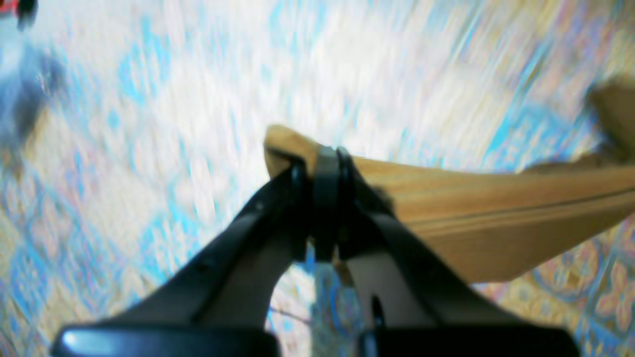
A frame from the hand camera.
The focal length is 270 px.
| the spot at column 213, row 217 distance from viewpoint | 37.9 centimetres. |
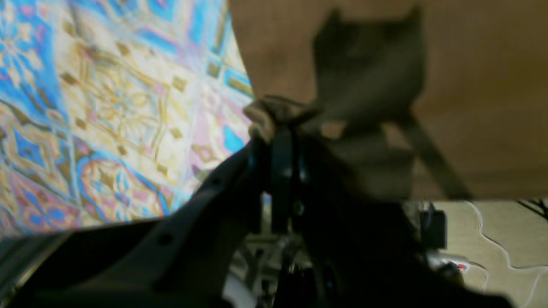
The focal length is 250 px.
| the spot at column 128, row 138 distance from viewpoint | 17.3 centimetres. |
